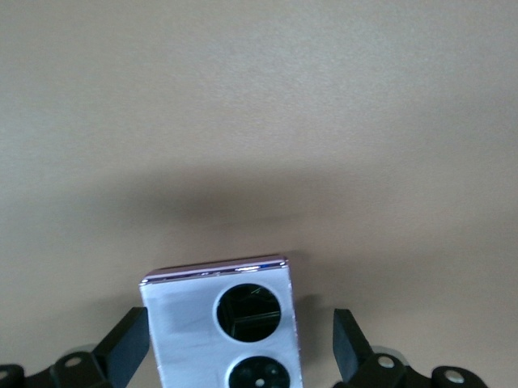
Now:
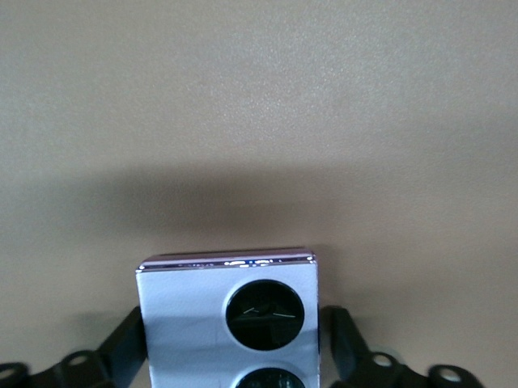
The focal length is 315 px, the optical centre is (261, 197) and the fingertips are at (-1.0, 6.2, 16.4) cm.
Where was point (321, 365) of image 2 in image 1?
[301, 352]
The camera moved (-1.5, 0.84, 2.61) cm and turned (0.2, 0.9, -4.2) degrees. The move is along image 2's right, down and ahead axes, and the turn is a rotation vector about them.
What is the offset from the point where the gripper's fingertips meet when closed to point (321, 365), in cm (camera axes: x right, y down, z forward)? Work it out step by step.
In image 1: (301, 352)
Lens distortion: small
Corrected for the turn = (301, 352) rotated by (-0.2, -0.9, 4.2) degrees = (285, 355)
Shift in x = 285 - 321 = -36 px
Pixels from centre = 285 - 261 = 24 px
Depth = (focal length * move right - pixels from centre * move ahead) / shift = (315 * (-1.5) - 24 * 2.61) / (-36) = (-472.5 - 62.64) / (-36) = -535.14 / (-36) = 14.9 cm
Right of the camera ≈ 2.9 cm
Down from the camera ≈ 8.1 cm
From the fingertips = (right, down, depth) - fingertips = (2.9, 8.1, 14.9) - (-1.0, 6.2, 16.4) = (3.9, 1.9, -1.5) cm
Would the fingertips close on that exact spot? maybe
